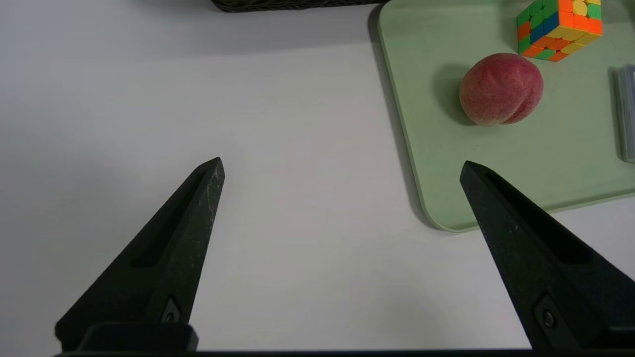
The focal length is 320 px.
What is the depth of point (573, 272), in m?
0.073
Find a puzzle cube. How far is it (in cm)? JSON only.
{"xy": [558, 23], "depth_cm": 33.5}
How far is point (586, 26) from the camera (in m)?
0.339
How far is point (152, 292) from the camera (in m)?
0.068
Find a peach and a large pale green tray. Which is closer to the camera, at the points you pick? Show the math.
Peach: at (501, 83), depth ≈ 29.6 cm
Large pale green tray: at (552, 152), depth ≈ 36.4 cm
Depths: 29.6 < 36.4
Closer to the camera: peach
